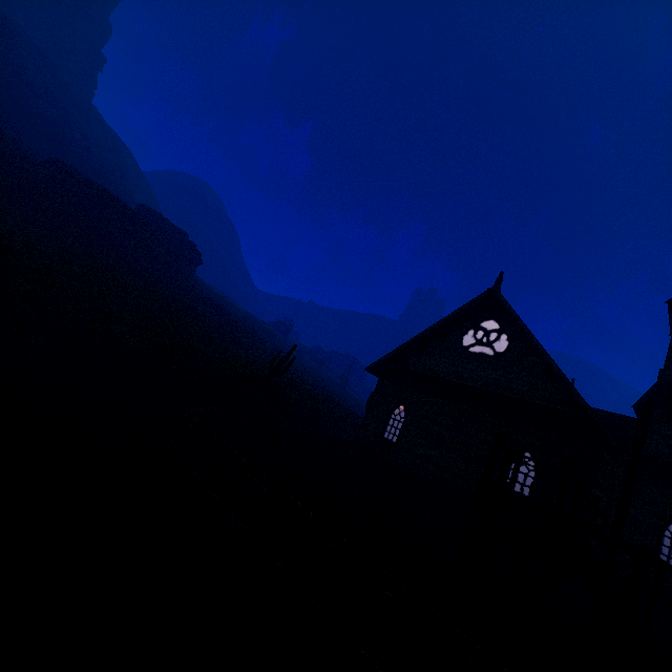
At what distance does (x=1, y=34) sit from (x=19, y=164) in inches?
1193

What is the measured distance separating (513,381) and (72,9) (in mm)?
82353

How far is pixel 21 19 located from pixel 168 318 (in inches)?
2566

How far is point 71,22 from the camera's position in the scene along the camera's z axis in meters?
53.1

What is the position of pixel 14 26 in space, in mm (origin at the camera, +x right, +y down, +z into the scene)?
(-41395, -39775, 43219)

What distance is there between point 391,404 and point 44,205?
28130 millimetres

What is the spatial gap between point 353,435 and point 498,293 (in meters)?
15.3

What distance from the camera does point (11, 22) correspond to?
42938 mm

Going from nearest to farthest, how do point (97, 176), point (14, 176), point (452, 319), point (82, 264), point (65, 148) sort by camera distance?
point (452, 319), point (82, 264), point (14, 176), point (65, 148), point (97, 176)

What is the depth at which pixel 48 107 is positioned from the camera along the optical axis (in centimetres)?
4459

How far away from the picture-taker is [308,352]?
75938mm

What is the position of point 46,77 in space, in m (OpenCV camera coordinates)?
(-39.36, -35.22, 45.72)

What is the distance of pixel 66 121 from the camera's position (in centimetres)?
4675

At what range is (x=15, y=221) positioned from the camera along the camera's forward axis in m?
22.0

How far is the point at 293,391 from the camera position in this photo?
23219 millimetres

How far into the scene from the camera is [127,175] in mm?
56281

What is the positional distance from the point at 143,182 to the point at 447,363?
73.2 m

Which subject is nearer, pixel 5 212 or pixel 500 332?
pixel 500 332

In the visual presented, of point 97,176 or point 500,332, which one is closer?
point 500,332

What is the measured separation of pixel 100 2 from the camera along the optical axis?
181 ft

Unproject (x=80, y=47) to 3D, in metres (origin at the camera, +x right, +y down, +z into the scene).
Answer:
(-41.23, -46.48, 54.19)

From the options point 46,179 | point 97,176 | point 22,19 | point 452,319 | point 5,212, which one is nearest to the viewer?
point 452,319

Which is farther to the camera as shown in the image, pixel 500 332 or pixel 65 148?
pixel 65 148
